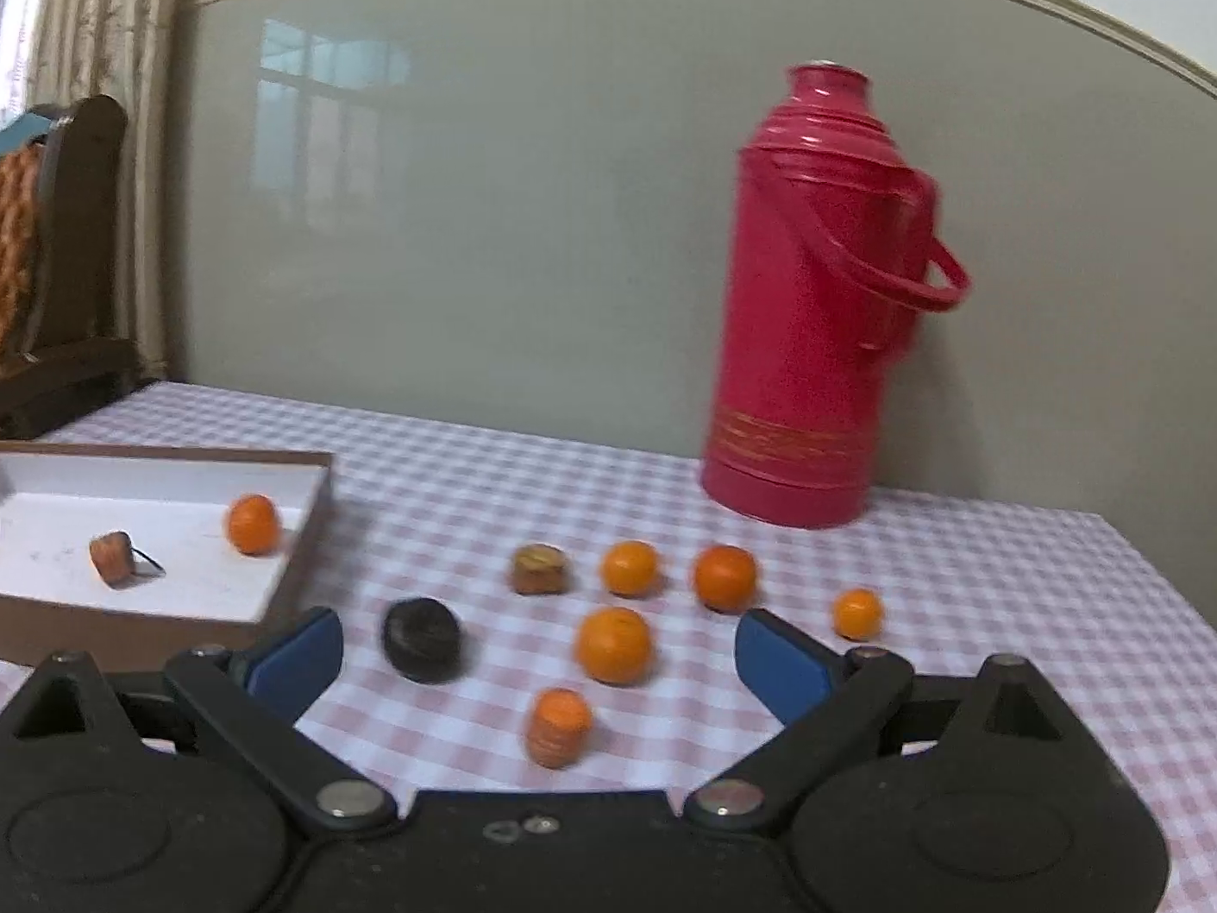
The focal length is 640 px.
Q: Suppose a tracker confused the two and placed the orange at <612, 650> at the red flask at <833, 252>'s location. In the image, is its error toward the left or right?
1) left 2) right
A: 2
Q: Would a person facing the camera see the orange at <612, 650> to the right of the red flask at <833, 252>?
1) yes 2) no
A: 1
